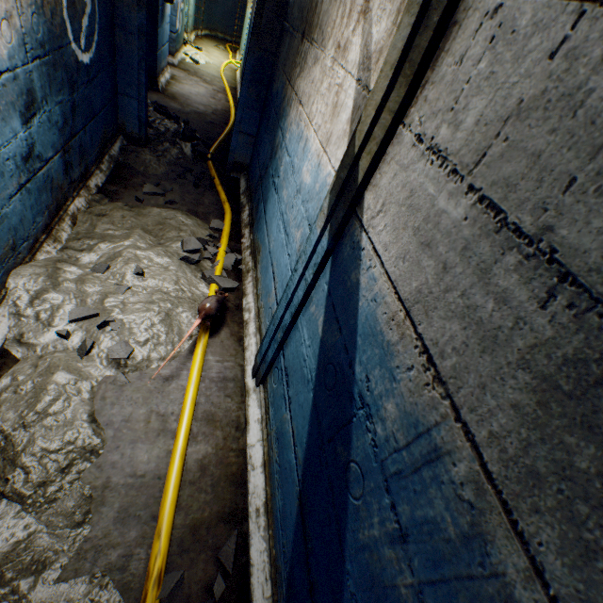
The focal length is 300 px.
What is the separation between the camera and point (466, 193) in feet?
2.35

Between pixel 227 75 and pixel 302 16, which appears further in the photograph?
pixel 227 75

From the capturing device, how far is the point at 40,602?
1.27m

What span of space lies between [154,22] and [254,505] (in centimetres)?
740

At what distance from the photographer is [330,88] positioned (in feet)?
5.53

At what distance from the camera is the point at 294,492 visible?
1.41 meters

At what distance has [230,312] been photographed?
273 centimetres

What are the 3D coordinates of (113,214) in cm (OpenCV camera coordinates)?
(-183, -85, 294)

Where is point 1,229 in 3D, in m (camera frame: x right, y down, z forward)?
(-1.85, -0.44, 1.86)

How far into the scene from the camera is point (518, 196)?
60cm

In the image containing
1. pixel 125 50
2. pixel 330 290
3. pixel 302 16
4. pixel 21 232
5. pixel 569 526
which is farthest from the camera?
pixel 125 50

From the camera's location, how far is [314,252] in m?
1.46

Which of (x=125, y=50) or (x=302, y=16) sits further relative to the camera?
(x=125, y=50)

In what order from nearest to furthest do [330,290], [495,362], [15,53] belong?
[495,362] < [330,290] < [15,53]

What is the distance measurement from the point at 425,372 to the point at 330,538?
0.76 m

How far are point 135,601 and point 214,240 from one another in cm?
286

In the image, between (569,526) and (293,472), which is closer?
(569,526)

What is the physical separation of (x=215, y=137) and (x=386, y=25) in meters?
5.00

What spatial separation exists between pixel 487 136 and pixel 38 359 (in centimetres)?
247

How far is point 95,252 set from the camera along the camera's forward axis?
2533 millimetres

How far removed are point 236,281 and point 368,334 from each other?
2.23 meters

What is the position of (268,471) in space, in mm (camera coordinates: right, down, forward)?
(-197, 1002, 1776)

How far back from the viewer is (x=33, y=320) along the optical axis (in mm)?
1987
